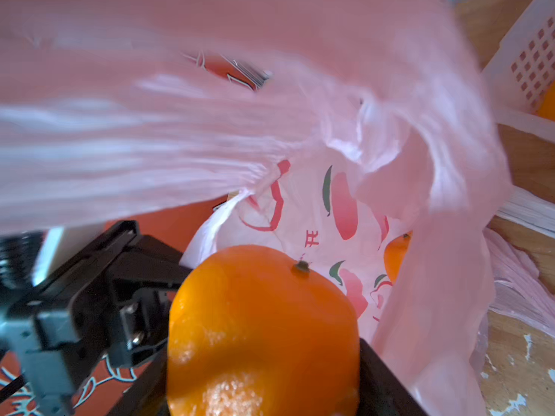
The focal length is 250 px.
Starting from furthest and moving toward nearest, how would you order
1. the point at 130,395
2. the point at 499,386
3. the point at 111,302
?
the point at 499,386 > the point at 111,302 > the point at 130,395

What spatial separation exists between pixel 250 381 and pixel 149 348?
4.91 inches

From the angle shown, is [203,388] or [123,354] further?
[123,354]

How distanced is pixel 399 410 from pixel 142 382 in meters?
0.070

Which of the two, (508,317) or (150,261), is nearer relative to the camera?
(150,261)

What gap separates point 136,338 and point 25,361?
0.050 m

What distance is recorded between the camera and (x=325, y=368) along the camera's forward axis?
0.236 ft

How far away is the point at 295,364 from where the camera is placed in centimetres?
6.9

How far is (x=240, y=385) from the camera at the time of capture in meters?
0.067

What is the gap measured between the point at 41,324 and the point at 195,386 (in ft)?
0.321

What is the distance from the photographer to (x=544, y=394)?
0.242m

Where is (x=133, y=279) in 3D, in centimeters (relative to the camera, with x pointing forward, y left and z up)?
(14.2, 8.3, -3.9)

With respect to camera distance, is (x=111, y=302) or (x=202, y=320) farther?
(x=111, y=302)

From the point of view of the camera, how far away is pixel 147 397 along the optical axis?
0.067 m

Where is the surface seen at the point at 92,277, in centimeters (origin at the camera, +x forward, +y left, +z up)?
(12.8, 9.7, -3.4)

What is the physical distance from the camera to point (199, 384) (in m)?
0.069

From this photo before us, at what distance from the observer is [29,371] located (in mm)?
115

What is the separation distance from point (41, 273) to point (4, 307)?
27mm

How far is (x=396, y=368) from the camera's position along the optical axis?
165mm

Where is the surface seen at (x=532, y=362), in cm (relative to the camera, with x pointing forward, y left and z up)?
(25.1, -24.3, -13.8)

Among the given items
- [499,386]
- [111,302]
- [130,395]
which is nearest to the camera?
[130,395]

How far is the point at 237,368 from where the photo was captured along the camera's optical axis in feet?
0.225
